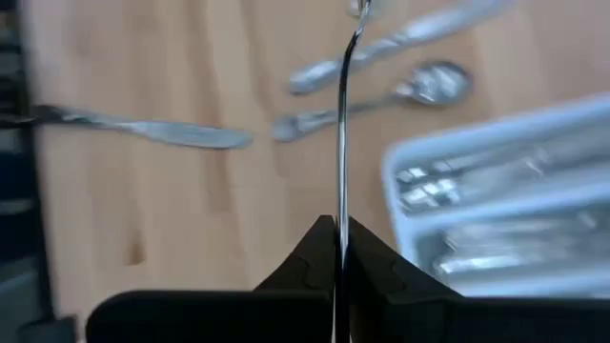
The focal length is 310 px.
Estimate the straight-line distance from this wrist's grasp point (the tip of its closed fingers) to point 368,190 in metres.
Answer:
0.160

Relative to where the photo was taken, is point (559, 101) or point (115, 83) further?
point (115, 83)

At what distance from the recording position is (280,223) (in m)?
0.269

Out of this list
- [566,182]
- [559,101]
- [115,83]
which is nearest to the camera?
[566,182]

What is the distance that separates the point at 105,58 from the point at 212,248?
21.3 centimetres

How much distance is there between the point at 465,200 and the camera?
24.3 centimetres

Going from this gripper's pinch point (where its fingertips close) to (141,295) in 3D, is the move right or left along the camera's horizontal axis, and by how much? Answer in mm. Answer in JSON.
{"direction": "left", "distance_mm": 29}

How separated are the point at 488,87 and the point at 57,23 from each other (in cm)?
41.6

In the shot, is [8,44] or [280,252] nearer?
[280,252]

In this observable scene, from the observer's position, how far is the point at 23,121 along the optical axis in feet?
0.929

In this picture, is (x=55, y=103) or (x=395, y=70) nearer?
(x=395, y=70)

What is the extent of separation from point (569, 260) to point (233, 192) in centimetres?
27.3

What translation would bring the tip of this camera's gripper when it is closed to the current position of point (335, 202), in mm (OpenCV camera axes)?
(14, 7, 157)

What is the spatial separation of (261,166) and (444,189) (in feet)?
0.510

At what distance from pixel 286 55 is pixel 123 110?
6.47 inches

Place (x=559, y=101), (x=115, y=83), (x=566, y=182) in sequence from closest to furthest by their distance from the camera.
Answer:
(x=566, y=182)
(x=559, y=101)
(x=115, y=83)

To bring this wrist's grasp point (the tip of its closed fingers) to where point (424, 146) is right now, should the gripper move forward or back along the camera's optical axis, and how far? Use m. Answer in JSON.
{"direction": "forward", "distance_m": 0.118}

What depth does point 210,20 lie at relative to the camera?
0.291 meters

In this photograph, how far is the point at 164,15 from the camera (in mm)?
296

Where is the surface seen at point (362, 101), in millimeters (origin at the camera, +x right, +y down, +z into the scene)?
(50, -63, 270)

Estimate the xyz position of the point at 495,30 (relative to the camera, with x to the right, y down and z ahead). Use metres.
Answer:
(0.164, -0.123, 0.264)

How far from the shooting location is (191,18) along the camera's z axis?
0.293 meters

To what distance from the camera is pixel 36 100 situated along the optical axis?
302mm

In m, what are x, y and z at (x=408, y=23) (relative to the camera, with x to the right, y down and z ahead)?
(0.091, -0.133, 0.272)

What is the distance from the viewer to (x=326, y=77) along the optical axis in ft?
0.903

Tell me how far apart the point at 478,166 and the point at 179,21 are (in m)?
0.301

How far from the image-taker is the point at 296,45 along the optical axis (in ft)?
0.920
